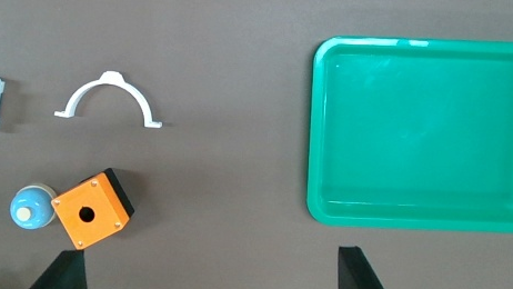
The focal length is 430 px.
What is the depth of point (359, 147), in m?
0.62
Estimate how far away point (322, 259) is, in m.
0.64
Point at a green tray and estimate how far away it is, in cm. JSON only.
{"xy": [431, 137], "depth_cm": 61.5}
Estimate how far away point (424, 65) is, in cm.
60.7
